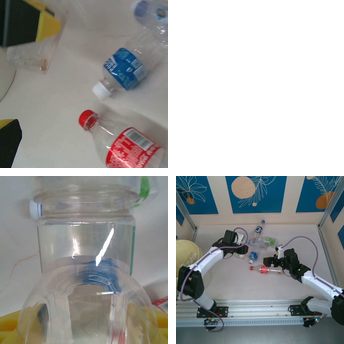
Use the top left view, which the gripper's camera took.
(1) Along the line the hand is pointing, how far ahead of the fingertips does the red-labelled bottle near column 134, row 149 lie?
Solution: 6.7 cm from the fingertips.
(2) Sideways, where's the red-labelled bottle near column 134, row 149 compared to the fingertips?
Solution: Around 3.4 cm right.
